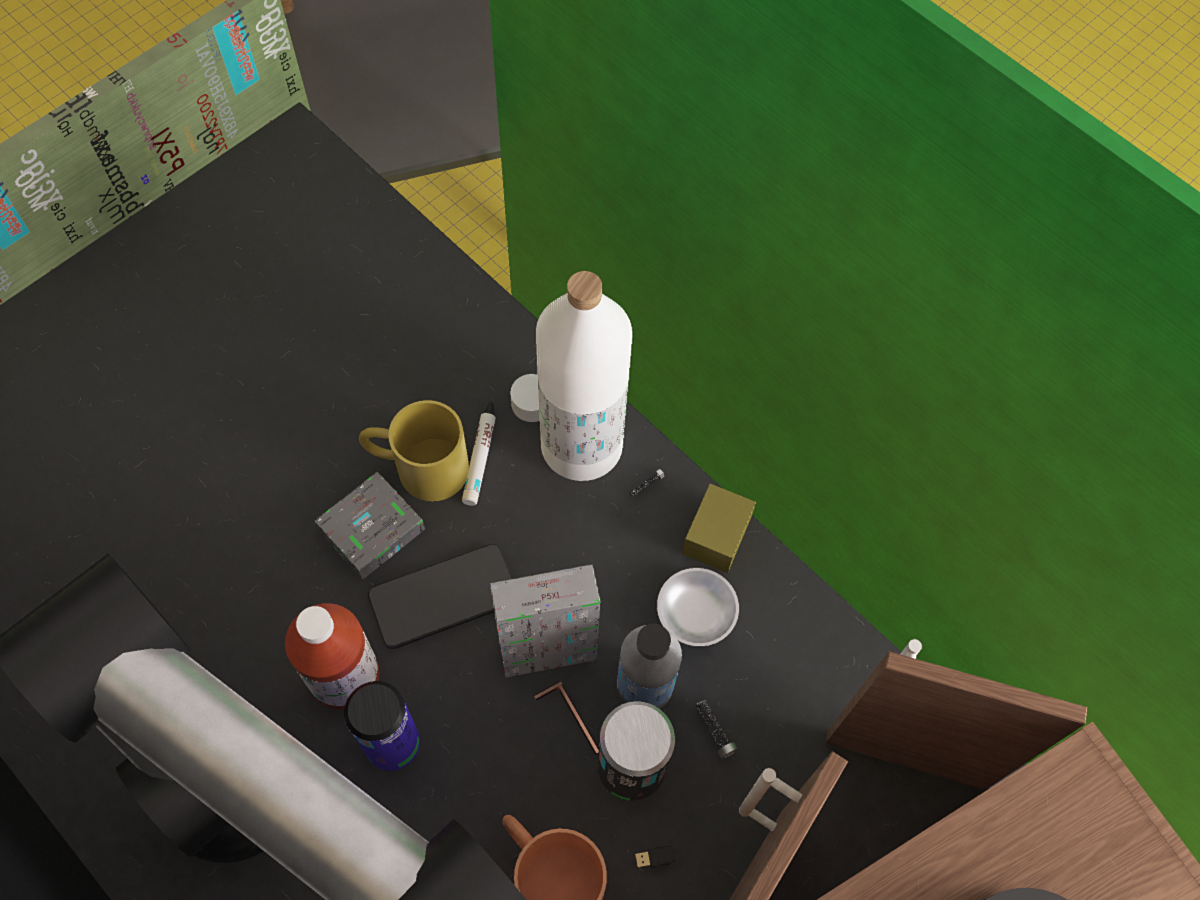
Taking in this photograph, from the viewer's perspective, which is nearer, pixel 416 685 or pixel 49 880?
pixel 49 880

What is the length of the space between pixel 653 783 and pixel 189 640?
1.592 ft

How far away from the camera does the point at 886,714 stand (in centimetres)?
111.4

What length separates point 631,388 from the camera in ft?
7.459

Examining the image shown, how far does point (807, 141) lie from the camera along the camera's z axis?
141.9cm

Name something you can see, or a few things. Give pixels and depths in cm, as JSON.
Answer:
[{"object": "box", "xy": [369, 525], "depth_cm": 130.9}, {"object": "mug", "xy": [424, 444], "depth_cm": 137.6}]

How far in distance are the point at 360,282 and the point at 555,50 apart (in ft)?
1.525

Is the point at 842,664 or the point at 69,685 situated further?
the point at 842,664

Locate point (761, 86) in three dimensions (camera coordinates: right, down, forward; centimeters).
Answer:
(17.8, -40.1, 141.7)

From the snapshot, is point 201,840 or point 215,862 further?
point 215,862

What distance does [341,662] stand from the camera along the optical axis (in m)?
1.149

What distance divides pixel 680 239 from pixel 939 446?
1.497ft

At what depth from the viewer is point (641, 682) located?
1.169m

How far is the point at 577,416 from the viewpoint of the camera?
1.231 meters

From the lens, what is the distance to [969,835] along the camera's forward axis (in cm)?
95.5

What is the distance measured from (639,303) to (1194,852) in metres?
1.135

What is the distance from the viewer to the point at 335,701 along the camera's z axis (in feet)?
4.024

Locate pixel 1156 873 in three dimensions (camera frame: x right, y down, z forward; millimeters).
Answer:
(410, 312, 946)
